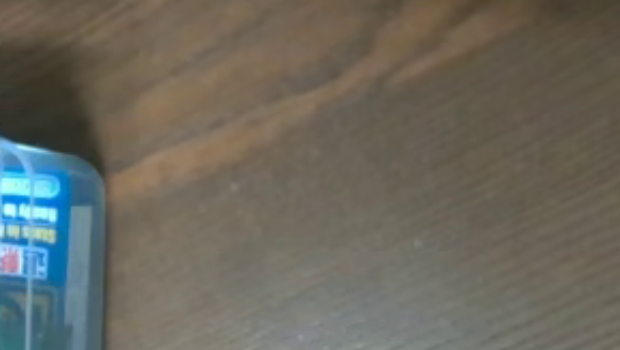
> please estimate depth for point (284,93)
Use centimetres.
Its depth is about 29 centimetres.
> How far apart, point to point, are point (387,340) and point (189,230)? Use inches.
Roughly 4 inches in a straight line.
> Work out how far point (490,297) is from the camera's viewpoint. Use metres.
Looks like 0.28 metres.
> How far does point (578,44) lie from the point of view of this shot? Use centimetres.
Point (578,44) sits about 27 centimetres away.
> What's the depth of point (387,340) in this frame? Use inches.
11 inches or so.
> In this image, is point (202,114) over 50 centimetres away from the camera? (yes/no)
No.
